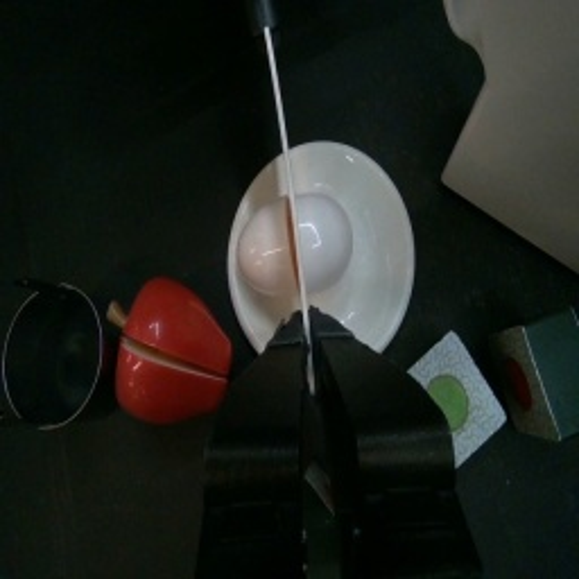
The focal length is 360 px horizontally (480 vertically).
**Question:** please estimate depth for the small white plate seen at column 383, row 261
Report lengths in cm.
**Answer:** 19

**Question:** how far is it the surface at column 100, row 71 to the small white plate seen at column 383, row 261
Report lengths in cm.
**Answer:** 23

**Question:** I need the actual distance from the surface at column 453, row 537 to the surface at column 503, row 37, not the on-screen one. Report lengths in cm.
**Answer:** 13

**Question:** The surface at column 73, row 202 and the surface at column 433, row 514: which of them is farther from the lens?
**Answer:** surface at column 73, row 202

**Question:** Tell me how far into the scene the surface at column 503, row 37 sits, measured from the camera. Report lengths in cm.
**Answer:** 13

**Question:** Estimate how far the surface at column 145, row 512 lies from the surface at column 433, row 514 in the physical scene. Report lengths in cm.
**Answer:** 18

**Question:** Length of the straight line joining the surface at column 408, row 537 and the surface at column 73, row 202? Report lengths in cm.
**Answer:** 26

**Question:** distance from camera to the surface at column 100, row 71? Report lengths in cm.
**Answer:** 26

